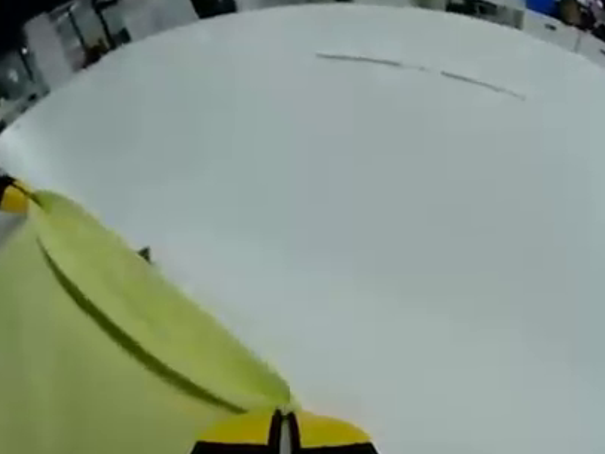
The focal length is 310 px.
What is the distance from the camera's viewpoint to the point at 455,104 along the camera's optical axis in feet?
0.897

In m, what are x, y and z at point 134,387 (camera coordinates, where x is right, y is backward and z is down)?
(-0.081, -0.122, 0.075)

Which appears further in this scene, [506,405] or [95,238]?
[95,238]

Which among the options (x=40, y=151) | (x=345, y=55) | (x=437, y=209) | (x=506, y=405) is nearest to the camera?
(x=506, y=405)

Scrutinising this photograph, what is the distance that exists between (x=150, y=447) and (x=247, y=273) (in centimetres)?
10.3

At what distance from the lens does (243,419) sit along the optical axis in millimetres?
88

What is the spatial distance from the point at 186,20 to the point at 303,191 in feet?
10.611

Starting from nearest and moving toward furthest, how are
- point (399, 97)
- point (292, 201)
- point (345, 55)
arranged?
point (292, 201) < point (399, 97) < point (345, 55)

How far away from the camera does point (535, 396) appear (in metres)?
0.098

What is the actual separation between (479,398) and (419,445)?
33mm

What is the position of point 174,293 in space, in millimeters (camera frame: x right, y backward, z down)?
(-68, -155, 34)

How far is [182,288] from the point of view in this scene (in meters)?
0.168

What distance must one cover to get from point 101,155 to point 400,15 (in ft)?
2.412

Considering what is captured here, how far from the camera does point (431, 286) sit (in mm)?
146

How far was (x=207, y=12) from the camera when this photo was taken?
1933mm

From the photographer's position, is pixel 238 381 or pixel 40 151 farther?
pixel 40 151

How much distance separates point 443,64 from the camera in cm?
36.0

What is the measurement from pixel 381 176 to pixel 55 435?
25.8 centimetres

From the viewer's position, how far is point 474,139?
230 millimetres

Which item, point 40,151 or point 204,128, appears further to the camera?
point 40,151

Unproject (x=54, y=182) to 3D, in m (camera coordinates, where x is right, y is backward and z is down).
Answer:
(-0.323, -0.320, -0.073)

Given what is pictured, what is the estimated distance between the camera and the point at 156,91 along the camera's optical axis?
17.81 inches

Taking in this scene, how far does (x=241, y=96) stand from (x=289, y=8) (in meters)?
0.820
